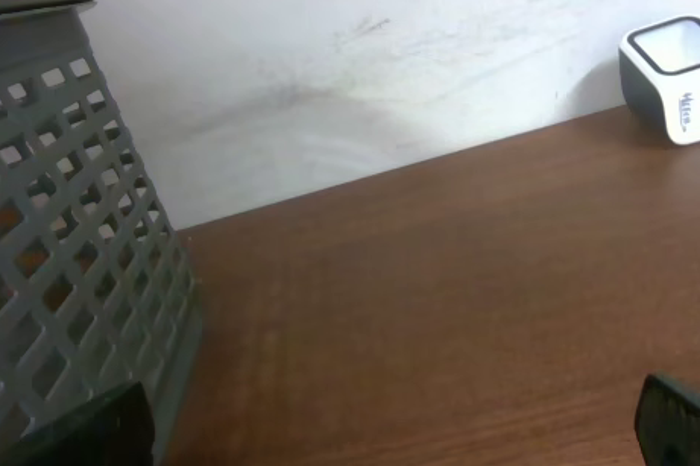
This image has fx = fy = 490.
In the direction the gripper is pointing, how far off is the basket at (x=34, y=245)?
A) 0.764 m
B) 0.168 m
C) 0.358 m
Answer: B
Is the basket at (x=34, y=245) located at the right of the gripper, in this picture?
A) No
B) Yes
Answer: A
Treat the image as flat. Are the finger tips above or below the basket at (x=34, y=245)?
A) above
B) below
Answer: B
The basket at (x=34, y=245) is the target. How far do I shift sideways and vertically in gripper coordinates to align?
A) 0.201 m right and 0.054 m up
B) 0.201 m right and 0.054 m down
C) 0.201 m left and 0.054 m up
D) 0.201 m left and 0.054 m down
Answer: D
